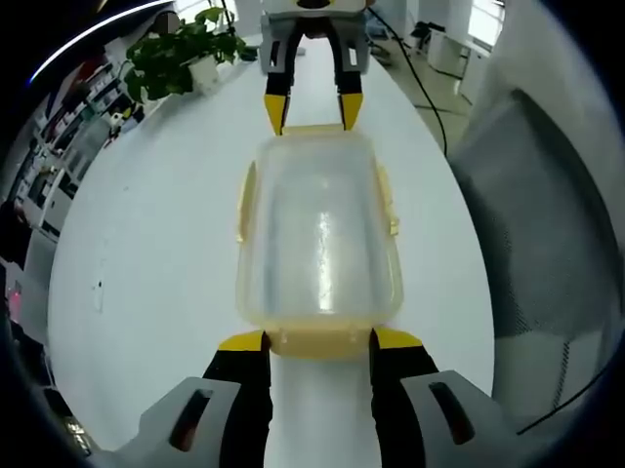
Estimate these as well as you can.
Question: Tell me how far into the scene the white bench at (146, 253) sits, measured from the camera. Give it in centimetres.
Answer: 22.3 centimetres

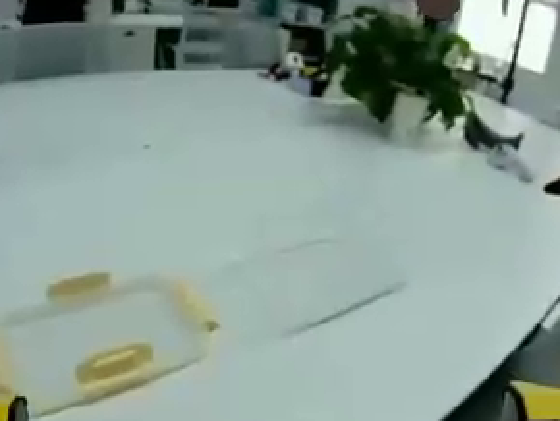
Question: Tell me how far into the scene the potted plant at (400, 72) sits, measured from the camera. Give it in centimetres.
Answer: 83.8 centimetres

